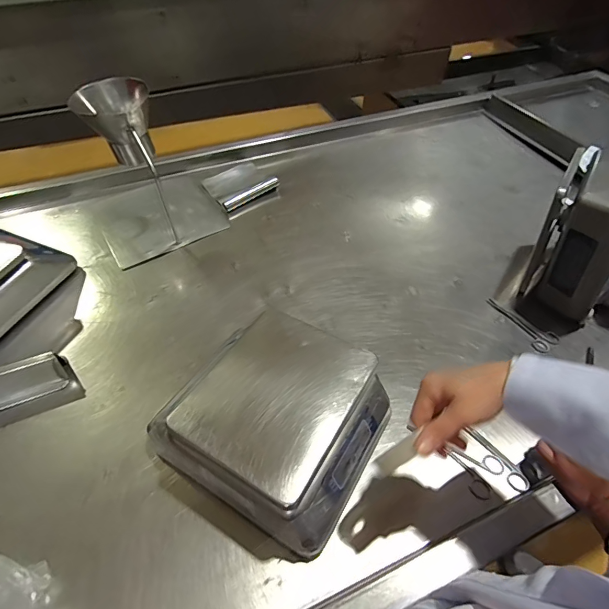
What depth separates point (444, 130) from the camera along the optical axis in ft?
3.825

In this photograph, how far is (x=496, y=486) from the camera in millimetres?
534

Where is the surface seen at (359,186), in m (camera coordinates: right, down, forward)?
(0.142, -0.306, 1.019)

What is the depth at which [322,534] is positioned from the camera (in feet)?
1.530

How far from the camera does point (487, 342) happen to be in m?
0.696

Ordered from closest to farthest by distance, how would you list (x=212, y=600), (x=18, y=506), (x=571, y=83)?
(x=212, y=600) → (x=18, y=506) → (x=571, y=83)

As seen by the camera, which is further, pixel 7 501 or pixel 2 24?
pixel 2 24

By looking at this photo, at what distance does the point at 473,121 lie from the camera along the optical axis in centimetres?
118.2

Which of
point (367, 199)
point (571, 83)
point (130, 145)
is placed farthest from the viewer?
point (571, 83)

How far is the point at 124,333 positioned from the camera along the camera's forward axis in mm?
719

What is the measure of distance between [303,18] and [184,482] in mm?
1534

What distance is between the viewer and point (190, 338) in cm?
71.5

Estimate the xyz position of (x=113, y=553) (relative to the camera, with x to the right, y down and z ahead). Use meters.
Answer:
(-0.241, 0.314, 0.497)

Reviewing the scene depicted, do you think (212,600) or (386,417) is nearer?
(212,600)

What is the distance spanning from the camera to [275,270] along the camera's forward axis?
32.33 inches

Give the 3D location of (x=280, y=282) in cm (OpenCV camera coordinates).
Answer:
(-4.9, -4.4, 80.2)

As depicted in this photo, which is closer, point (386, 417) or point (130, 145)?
point (386, 417)

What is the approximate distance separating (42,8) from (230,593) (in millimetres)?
1571

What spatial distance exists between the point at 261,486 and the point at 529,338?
542mm

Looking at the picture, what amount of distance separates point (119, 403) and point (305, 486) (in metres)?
0.363

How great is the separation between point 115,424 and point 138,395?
0.177 ft

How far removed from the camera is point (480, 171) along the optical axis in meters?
1.081

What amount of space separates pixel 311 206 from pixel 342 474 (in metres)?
0.639
